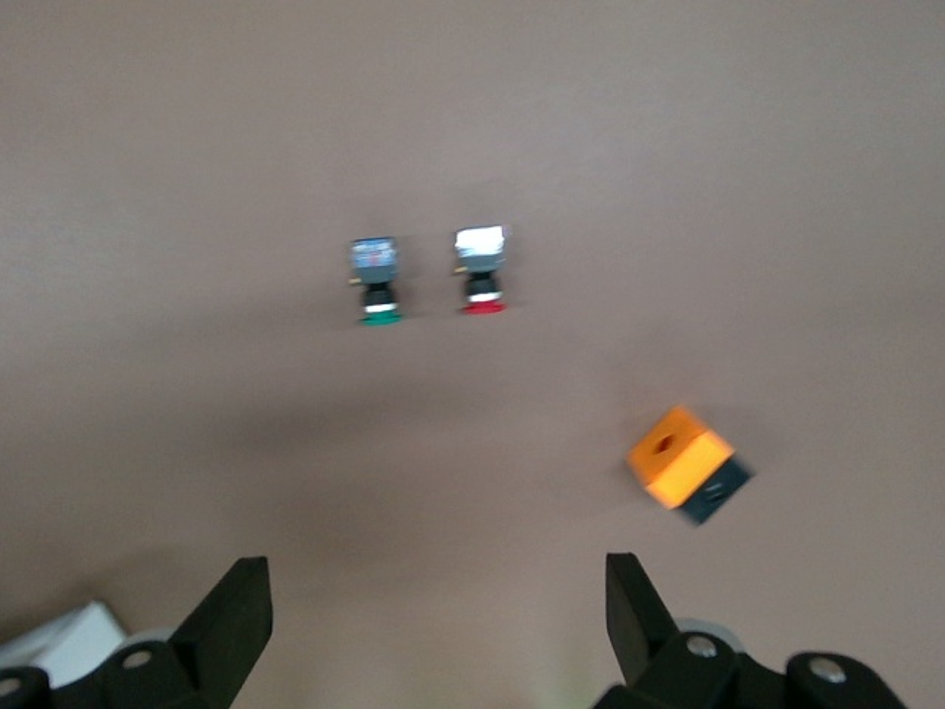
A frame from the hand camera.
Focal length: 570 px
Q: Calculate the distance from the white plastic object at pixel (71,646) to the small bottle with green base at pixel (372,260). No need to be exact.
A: Around 486 mm.
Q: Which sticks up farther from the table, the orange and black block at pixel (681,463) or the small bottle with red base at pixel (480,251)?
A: It's the orange and black block.
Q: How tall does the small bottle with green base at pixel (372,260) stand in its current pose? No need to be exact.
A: It's 28 mm tall.
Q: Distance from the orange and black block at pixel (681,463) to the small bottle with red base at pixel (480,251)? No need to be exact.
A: About 259 mm apart.
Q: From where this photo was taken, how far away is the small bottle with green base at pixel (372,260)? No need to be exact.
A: Roughly 509 mm.
